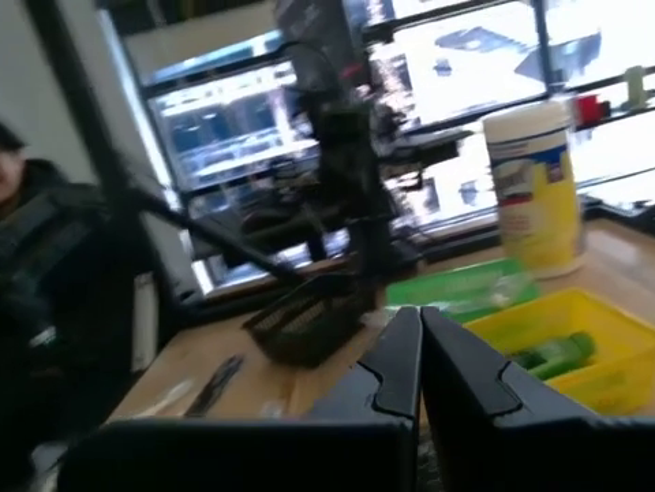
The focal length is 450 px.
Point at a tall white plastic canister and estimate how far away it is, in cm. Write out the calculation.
Pixel: (524, 130)
Endpoints: (523, 106), (551, 276)
Size in pixels = √((551 − 523)² + (276 − 106)²) = 172 px
Physical size ≈ 21.1 cm
Distance from the camera = focal length × physical size ÷ size in pixels = 450 × 21.1 ÷ 172 = 55.2 cm
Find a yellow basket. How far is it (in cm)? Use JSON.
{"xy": [612, 384], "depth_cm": 30.8}
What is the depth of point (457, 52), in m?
3.267
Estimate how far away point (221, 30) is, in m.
2.900
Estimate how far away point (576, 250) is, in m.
0.562
